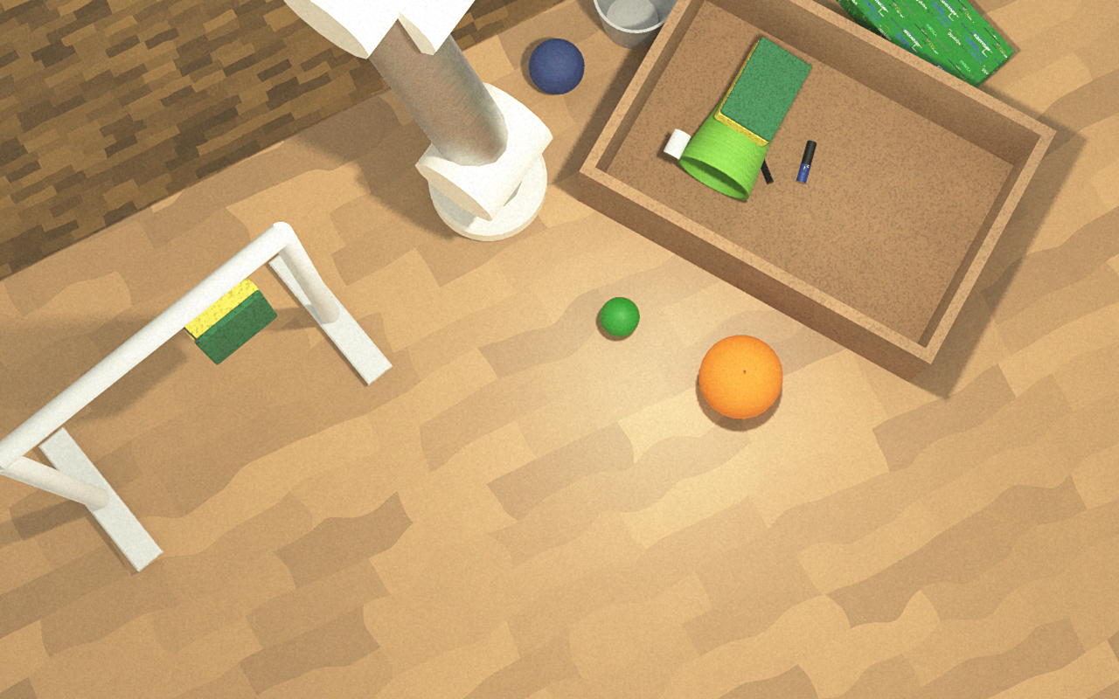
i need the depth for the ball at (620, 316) 199 centimeters
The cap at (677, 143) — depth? 198 centimeters
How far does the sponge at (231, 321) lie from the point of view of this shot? 177 centimeters
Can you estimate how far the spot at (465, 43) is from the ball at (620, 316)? 116 centimeters
